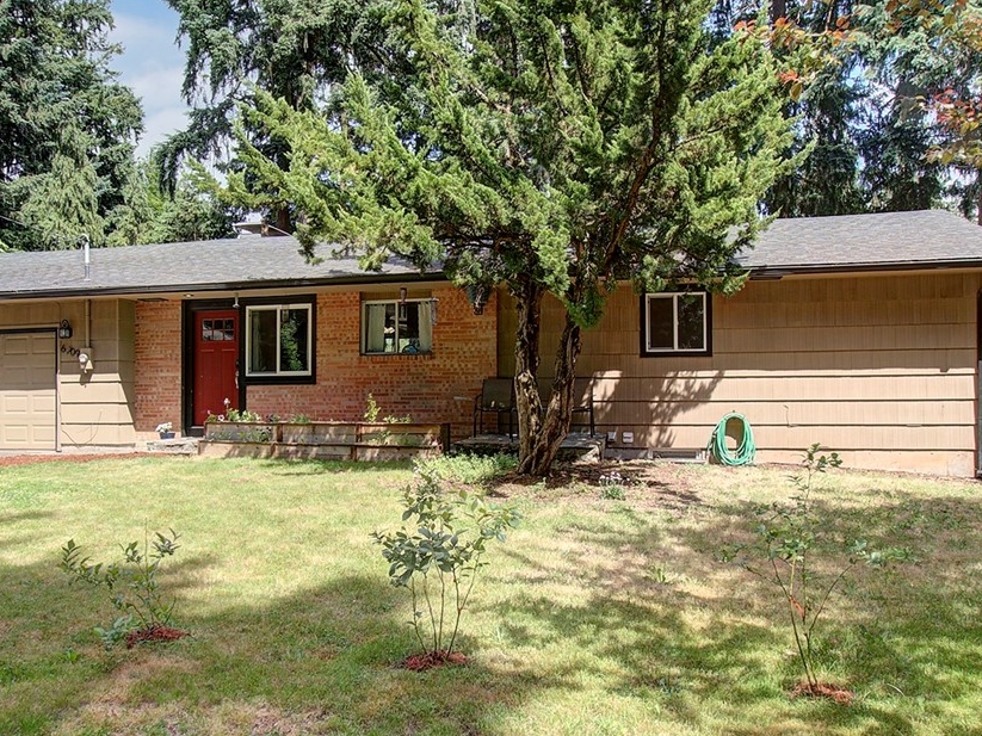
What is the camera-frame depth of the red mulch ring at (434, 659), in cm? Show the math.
Opposite edges: (399, 664), (466, 655)
Physical span parallel to the image plane ~ 34.1 cm
Span in the image = sqrt((466 - 399)**2 + (664 - 655)**2) = 68 px
Focal length ~ 920 px
Depth = focal length * physical span / span in the image = 920 * 34.1 / 68 = 461.4 cm
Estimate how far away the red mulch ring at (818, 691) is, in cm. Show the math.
Opposite edges: (791, 686), (855, 697)
Physical span parallel to the image plane ~ 29.7 cm
Span in the image = sqrt((855 - 791)**2 + (697 - 686)**2) = 65 px
Depth = focal length * physical span / span in the image = 920 * 29.7 / 65 = 420.4 cm
